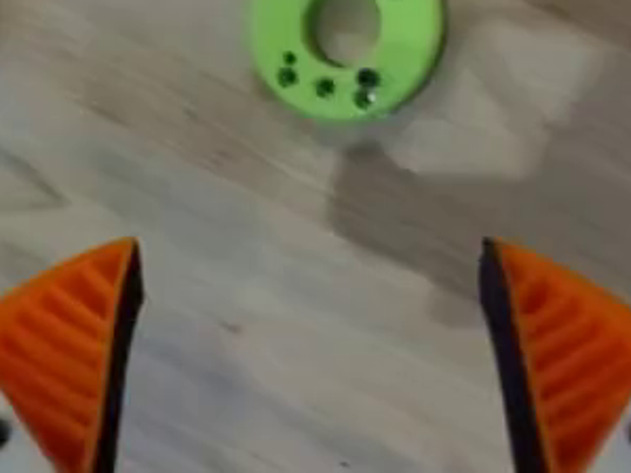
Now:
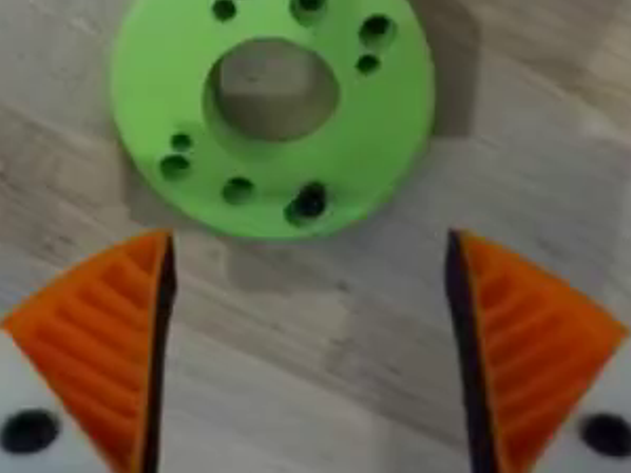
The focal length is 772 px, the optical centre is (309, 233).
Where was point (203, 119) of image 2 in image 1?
[301, 40]
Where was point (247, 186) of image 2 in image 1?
[331, 85]
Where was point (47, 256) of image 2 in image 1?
[214, 168]
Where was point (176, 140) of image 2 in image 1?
[286, 57]
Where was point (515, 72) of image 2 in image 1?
[499, 0]
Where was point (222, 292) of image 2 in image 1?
[327, 186]
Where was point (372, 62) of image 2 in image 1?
out of view
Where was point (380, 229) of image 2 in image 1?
[428, 125]
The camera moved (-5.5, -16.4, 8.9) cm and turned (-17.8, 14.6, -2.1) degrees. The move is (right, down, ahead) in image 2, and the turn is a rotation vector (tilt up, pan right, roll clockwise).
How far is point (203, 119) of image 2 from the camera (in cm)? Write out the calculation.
Match in image 1: (301, 40)
Lens distortion: small
With the camera's turn undone = (301, 40) rotated by (17.8, -14.6, 2.1) degrees = (95, -266)
Shift in y = -266 - 119 = -385 px
Pixels from centre = -266 - 233 = -499 px
Depth = (focal length * move down - pixels from centre * move ahead) / shift = (772 * (-16.4) - (-499) * 8.9) / (-385) = (-12660.8 - (-4441.1)) / (-385) = -8219.7 / (-385) = 21.3 cm
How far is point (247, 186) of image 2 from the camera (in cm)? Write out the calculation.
Match in image 1: (331, 85)
Lens distortion: small
With the camera's turn undone = (331, 85) rotated by (17.8, -14.6, 2.1) degrees = (131, -201)
Shift in y = -201 - 186 = -387 px
Pixels from centre = -201 - 233 = -434 px
Depth = (focal length * move down - pixels from centre * move ahead) / shift = (772 * (-16.4) - (-434) * 8.9) / (-387) = (-12660.8 - (-3862.6)) / (-387) = -8798.2 / (-387) = 22.7 cm
